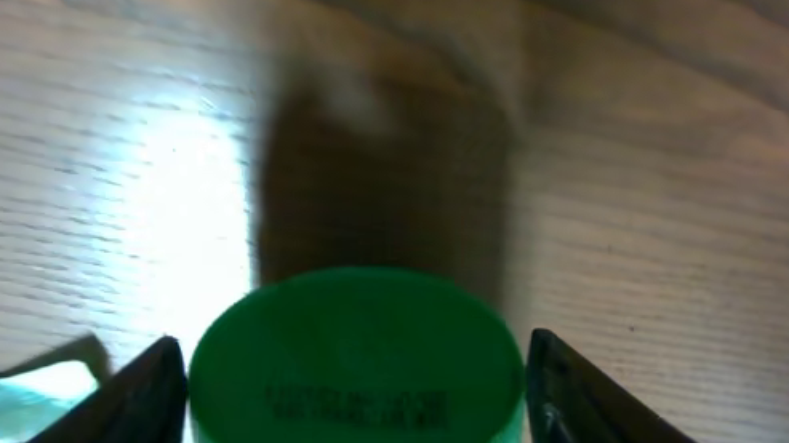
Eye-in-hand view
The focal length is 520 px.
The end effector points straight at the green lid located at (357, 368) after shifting 2 millimetres right and 7 millimetres up.
